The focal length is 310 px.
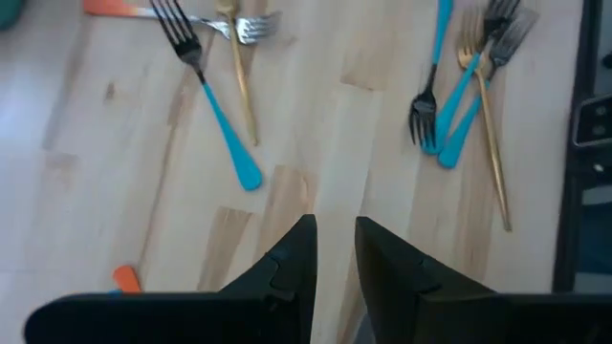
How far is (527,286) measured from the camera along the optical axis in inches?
11.20

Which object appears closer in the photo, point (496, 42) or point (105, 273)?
point (105, 273)

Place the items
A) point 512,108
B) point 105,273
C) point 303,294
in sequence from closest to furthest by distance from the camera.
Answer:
point 303,294 < point 105,273 < point 512,108

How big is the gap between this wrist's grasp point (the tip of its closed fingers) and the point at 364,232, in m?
0.019

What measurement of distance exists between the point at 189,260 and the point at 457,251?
24.7 centimetres

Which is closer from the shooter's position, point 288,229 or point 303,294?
point 303,294

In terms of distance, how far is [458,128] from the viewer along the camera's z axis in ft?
0.980

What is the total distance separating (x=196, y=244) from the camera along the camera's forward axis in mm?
283

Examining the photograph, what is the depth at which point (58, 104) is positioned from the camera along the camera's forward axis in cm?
29.5

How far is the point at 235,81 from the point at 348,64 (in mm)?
112

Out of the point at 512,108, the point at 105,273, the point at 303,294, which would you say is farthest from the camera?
the point at 512,108

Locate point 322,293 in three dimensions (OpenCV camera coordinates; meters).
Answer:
(0.013, 0.107, 0.280)

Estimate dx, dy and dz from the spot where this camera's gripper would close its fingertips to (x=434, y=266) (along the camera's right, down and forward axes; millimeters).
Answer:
(18, 1, -41)

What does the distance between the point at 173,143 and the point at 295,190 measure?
0.406ft

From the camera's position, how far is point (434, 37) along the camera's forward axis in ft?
1.020

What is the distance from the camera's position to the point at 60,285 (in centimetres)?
27.6

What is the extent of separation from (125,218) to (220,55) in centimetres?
17.9

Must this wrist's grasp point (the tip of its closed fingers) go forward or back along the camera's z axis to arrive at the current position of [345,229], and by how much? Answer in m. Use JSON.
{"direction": "forward", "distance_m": 0.178}

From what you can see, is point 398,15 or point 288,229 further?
point 398,15

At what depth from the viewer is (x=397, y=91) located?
0.996ft

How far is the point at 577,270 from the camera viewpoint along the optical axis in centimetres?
28.6

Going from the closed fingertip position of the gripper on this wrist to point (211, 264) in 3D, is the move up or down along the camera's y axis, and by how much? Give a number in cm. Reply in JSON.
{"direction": "down", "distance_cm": 6.2}

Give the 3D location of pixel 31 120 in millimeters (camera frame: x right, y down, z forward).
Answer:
(-265, -52, 292)

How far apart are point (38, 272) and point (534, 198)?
18.31 inches

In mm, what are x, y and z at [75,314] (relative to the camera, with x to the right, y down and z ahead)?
(-27, 16, 35)

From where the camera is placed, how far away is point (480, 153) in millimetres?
298

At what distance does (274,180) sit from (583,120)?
29.2 centimetres
